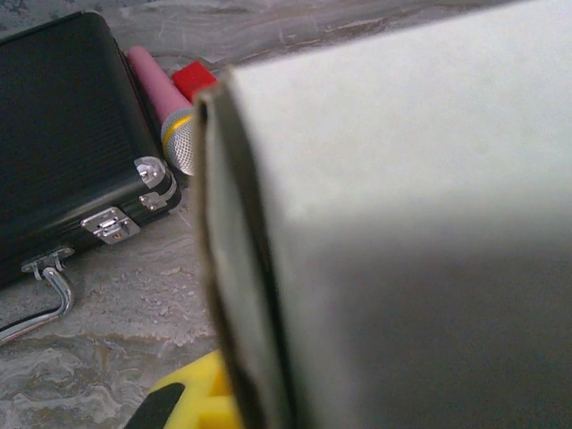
distance from the surface at x=111, y=362 to the surface at x=84, y=195 is roughly 11.7 cm
As far as I can tell, the surface at x=116, y=265 is 27.4 cm from the camera.
From the lens, the surface at x=76, y=187 is about 22.9 cm away.
Straight-line distance, the surface at x=116, y=265 to the surface at x=11, y=169: 9.7 cm.
A string stretched from the surface at x=76, y=187 to the surface at x=93, y=133 would measure 4.3 cm.
